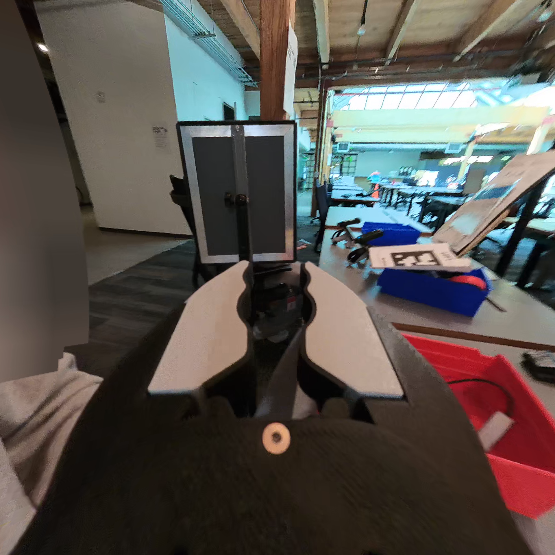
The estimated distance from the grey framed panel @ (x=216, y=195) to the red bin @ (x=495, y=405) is 67 cm.
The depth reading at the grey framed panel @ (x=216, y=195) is 54 cm.
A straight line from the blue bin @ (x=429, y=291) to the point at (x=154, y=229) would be 453 cm long.
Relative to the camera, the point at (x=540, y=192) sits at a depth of 112 cm.
